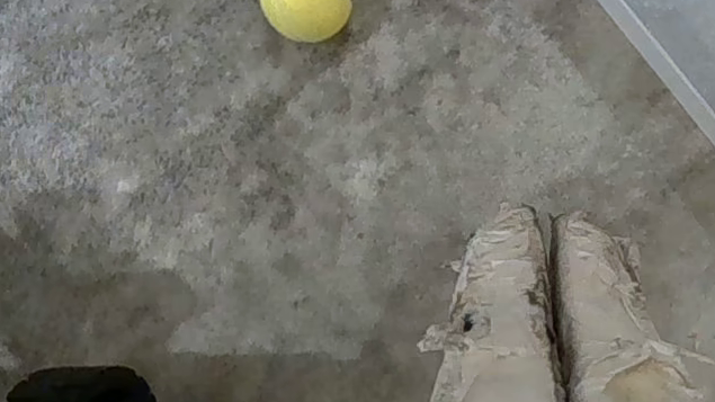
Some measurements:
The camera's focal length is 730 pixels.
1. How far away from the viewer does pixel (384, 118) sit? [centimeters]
Roughly 57.3 cm
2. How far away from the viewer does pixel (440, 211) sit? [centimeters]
Roughly 56.0 cm
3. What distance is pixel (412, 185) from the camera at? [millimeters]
Roughly 566 mm
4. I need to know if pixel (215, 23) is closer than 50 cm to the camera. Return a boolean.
False
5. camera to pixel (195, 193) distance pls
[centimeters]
Roughly 60.8 cm
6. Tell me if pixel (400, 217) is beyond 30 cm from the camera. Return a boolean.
True
